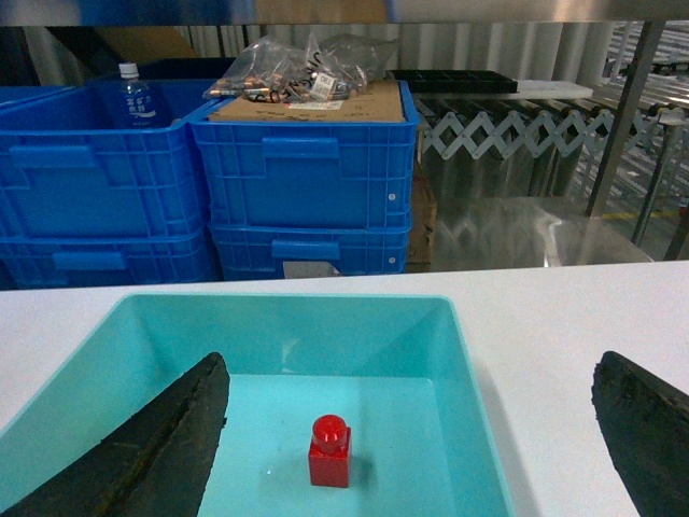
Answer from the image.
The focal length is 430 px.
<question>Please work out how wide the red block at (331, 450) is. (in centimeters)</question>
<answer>About 3.2 cm</answer>
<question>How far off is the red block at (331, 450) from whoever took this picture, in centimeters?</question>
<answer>About 32.6 cm</answer>
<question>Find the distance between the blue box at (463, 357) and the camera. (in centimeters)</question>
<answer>About 33.1 cm</answer>
